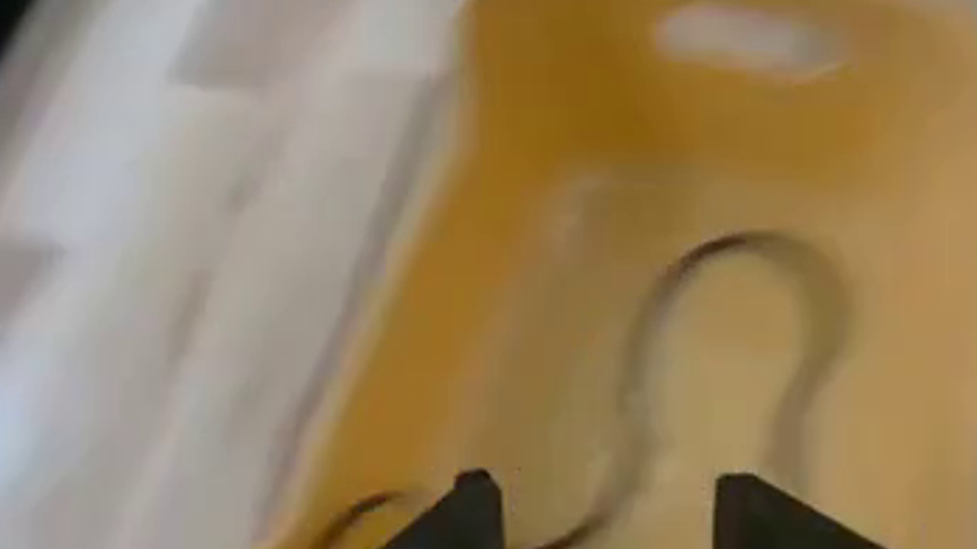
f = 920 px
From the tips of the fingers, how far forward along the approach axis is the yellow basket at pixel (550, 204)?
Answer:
Around 110 millimetres to go.
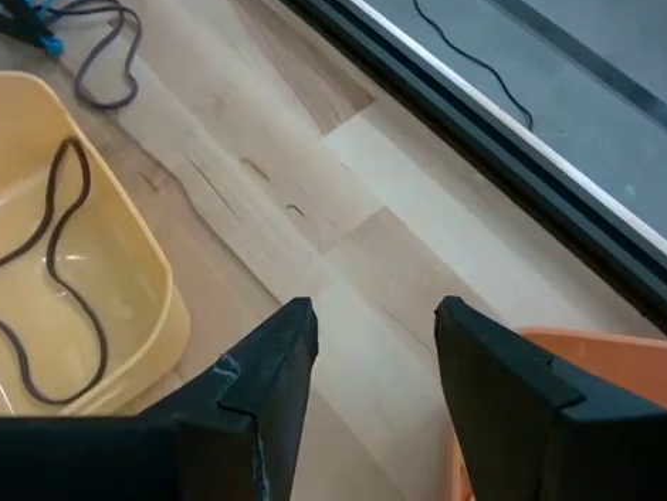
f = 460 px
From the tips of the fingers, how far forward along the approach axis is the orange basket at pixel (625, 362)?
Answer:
Around 44 millimetres to go.
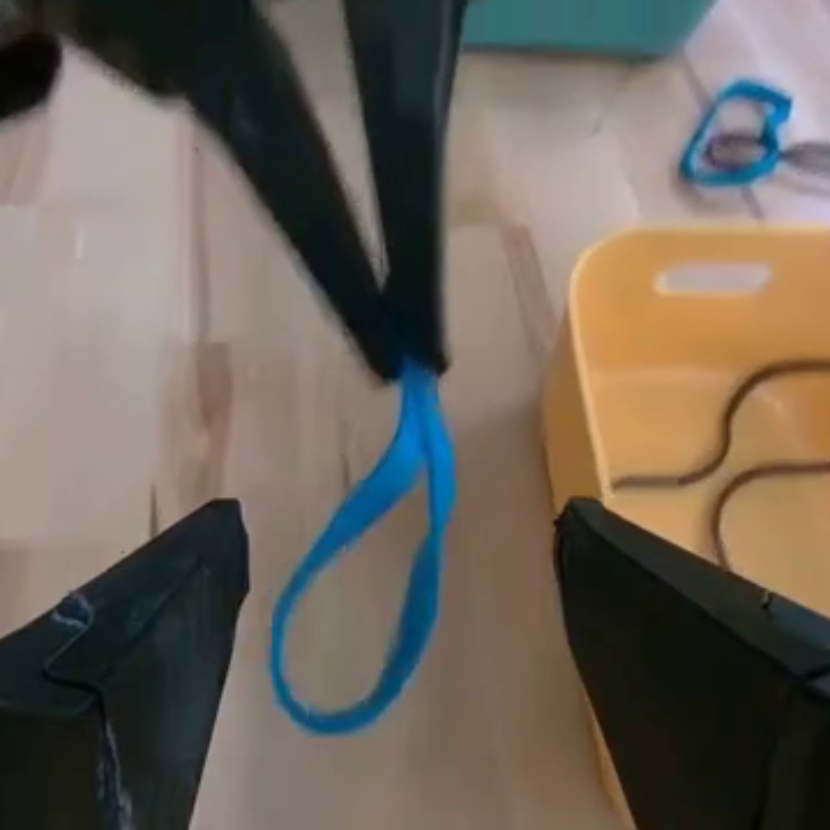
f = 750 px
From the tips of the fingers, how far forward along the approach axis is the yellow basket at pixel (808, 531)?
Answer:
Around 91 millimetres to go.
